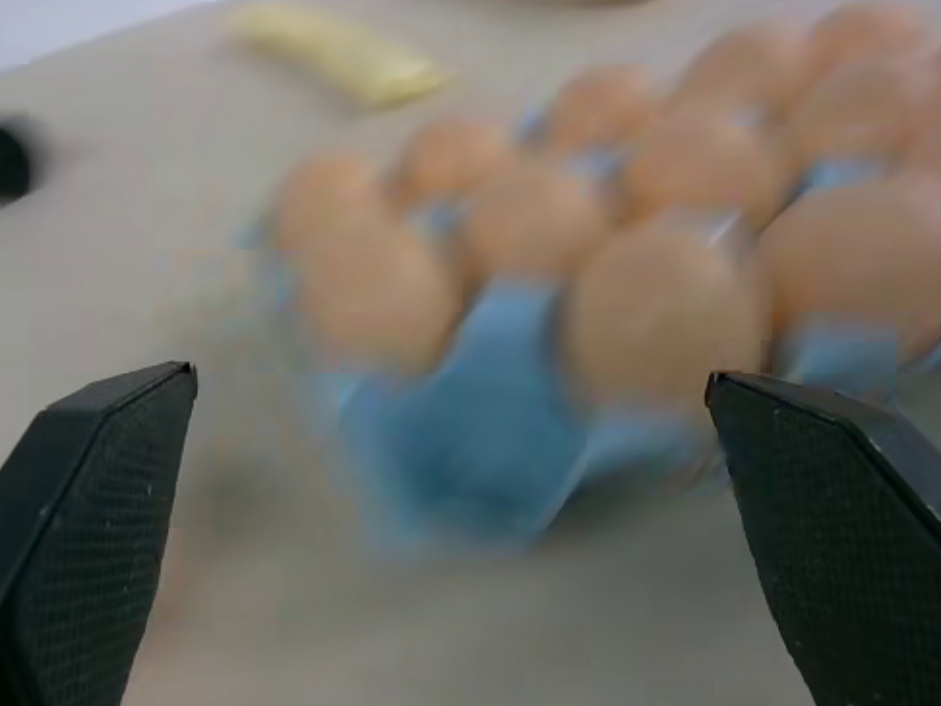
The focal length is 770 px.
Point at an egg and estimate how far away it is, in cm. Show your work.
Pixel: (665, 308)
Endpoints: (564, 303), (767, 331)
Apparent size = √((767 - 564)² + (331 - 303)²) = 205 px
Physical size ≈ 3.7 cm
Distance = focal length × physical size / apparent size = 770 × 3.7 / 205 = 13.9 cm
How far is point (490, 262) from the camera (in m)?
0.166
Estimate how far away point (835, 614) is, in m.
0.073
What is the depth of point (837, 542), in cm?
7.3
